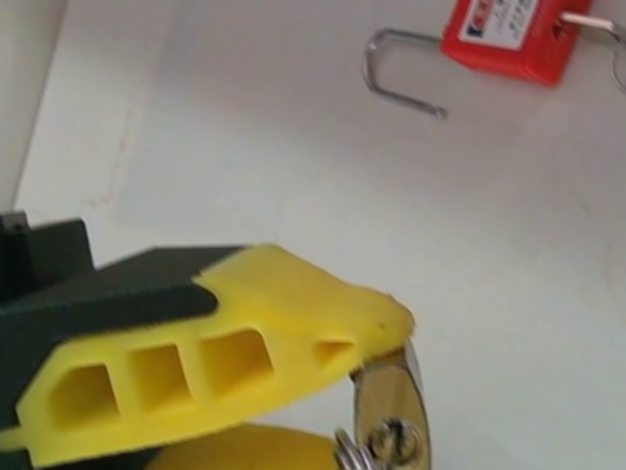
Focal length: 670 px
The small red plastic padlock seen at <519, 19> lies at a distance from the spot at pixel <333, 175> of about 12.1 centimetres.
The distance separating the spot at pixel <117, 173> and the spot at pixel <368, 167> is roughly 26.3 centimetres.
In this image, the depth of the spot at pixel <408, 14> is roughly 30.3 centimetres.
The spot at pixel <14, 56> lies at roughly 67.9 centimetres from the camera.
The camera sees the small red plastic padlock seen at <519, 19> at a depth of 23.0 centimetres.
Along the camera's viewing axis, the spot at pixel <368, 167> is 30.6 centimetres out.
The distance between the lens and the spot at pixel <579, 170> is 22.5 centimetres.
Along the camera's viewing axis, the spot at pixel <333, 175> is 32.3 centimetres out.
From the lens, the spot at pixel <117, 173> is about 50.7 centimetres away.
